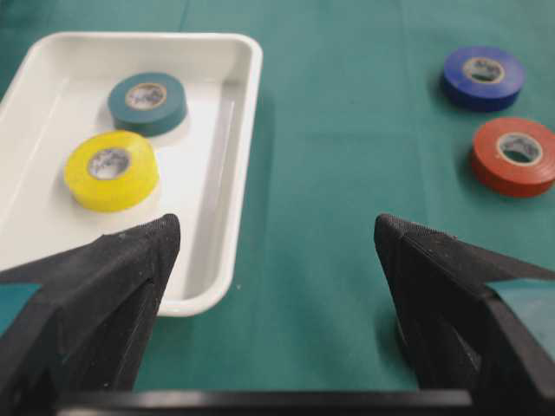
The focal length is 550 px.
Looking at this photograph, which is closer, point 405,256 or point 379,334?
point 405,256

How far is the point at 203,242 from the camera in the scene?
1.449 feet

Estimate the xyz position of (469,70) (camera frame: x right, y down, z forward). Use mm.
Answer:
(192, -129, 529)

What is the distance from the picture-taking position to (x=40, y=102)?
0.529m

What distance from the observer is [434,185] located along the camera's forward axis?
467mm

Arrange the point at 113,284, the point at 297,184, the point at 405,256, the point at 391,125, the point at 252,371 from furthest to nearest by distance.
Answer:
the point at 391,125 → the point at 297,184 → the point at 252,371 → the point at 405,256 → the point at 113,284

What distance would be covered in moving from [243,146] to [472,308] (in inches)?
14.12

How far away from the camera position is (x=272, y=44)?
590mm

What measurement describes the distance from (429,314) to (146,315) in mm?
70

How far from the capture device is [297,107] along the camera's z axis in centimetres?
53.1

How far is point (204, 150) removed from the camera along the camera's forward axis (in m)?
0.502

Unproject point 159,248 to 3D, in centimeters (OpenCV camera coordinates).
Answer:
(-2.9, 1.1, 14.4)

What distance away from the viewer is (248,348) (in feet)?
1.267

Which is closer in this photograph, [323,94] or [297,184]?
[297,184]

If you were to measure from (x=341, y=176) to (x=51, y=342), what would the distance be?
1.323 feet

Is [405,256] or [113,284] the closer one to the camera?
[113,284]

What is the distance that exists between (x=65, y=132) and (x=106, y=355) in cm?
43.7

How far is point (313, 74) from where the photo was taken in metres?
0.558

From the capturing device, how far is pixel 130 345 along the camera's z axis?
13.0 centimetres

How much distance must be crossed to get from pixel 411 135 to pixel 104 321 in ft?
1.397

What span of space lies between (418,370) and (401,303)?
0.018m

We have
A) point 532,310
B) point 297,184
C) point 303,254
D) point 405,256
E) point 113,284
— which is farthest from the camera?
point 297,184

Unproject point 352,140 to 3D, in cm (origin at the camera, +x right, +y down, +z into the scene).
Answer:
(7.5, -5.8, 50.2)
